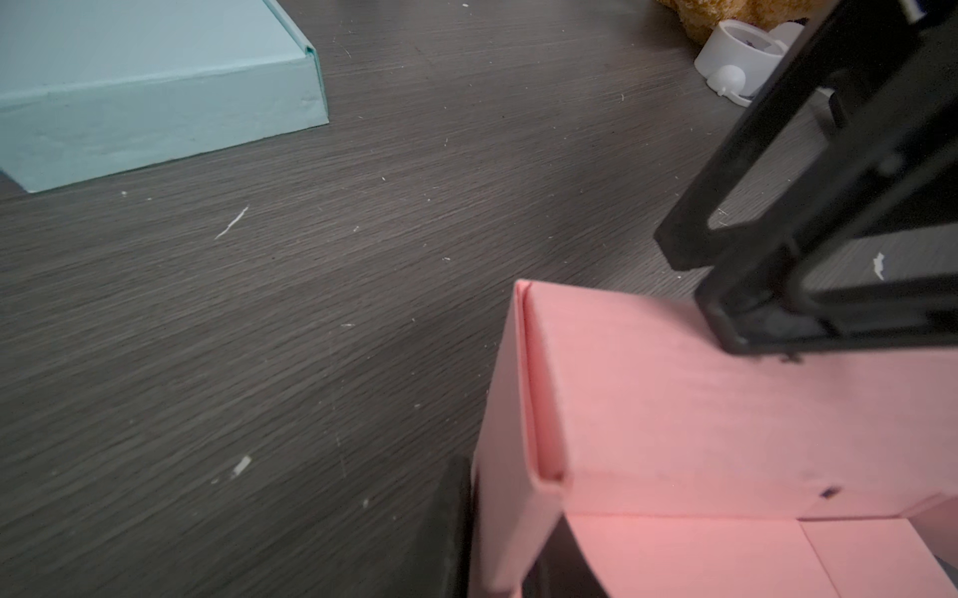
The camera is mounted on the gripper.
Input: Tell me the horizontal and vertical moves to align the end effector with the light blue paper box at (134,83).
Output: left 17.1 centimeters / up 9.6 centimeters
Input: Tell me the along-axis distance from the gripper's tips to the light blue paper box.
Output: 12.6 centimeters
